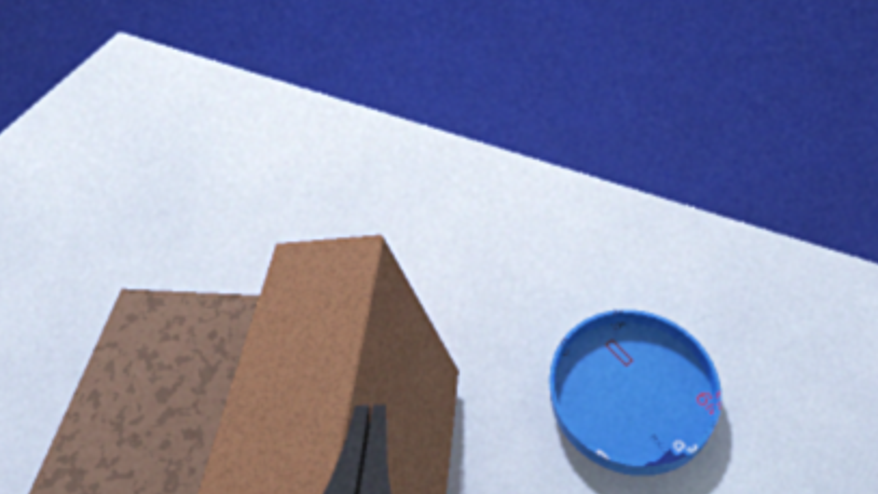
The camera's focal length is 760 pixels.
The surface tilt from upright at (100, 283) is 90°.
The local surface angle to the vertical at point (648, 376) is 90°.
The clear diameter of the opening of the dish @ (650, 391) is 4.8 centimetres.
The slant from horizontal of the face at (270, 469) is 11°.
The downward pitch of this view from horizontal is 54°.
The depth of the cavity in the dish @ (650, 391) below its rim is 0.6 centimetres.
